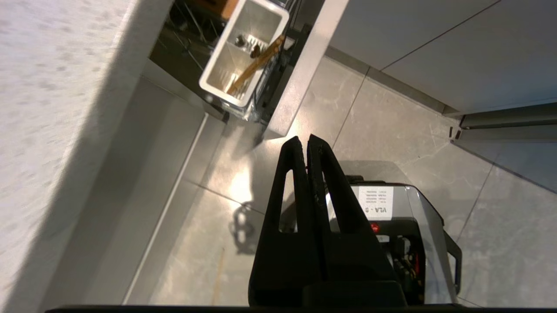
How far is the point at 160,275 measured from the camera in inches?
39.77

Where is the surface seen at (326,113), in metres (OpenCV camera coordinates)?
(0.175, -0.169, 0.994)

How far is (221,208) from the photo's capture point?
1015 millimetres

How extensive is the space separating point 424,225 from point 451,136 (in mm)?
425

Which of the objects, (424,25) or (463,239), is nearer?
(424,25)

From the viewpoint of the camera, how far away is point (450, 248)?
33.79 inches

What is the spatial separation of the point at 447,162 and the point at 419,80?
0.418 m

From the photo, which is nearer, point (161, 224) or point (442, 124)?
point (161, 224)

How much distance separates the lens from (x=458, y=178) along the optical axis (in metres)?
1.061

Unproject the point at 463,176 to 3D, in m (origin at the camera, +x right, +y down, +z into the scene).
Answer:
(0.709, 0.058, 1.061)

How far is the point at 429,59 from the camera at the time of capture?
67.3cm

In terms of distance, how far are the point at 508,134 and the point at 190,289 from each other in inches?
44.29

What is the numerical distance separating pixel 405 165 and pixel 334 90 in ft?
1.258

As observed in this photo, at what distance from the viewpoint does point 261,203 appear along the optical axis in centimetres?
102.6

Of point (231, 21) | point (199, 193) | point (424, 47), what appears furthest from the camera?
point (199, 193)

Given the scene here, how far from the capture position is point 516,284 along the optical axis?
113.7 cm

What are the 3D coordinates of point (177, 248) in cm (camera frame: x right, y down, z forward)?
(-35.6, 31.3, 101.4)

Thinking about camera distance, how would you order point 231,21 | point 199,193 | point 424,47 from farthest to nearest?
point 199,193
point 424,47
point 231,21

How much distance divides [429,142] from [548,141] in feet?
1.239

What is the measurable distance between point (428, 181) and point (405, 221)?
0.336 metres

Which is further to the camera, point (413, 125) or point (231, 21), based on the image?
point (413, 125)

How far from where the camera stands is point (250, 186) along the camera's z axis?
1.015 metres

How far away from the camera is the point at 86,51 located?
173mm
